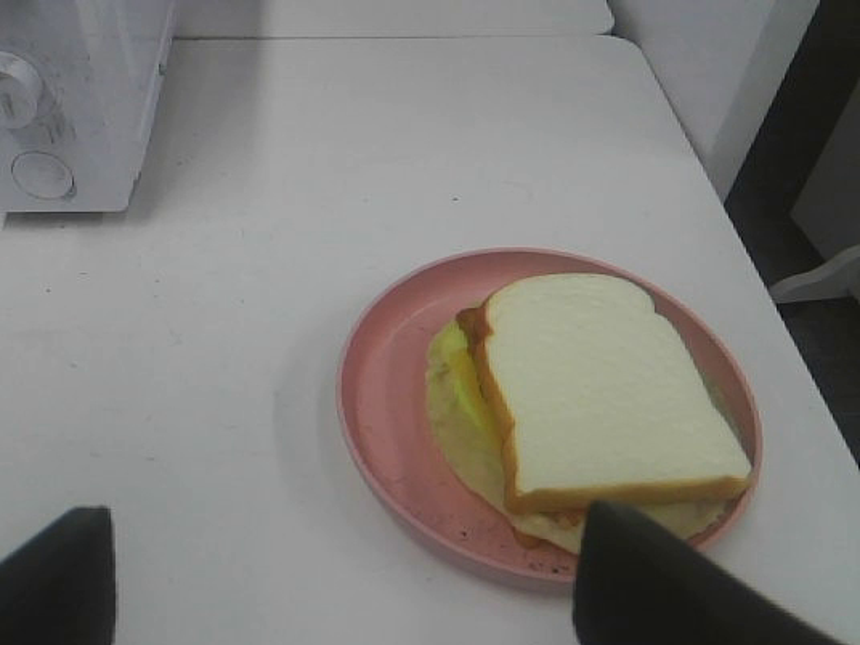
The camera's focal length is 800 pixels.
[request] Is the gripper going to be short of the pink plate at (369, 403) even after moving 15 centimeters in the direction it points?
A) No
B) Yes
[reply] B) Yes
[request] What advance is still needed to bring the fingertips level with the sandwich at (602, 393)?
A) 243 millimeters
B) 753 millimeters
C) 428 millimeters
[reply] A) 243 millimeters
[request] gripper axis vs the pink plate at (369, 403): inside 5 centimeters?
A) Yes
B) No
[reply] B) No
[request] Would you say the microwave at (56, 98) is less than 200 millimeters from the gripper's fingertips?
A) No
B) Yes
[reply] A) No
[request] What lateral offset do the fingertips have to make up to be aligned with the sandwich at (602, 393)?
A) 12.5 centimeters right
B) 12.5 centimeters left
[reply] A) 12.5 centimeters right
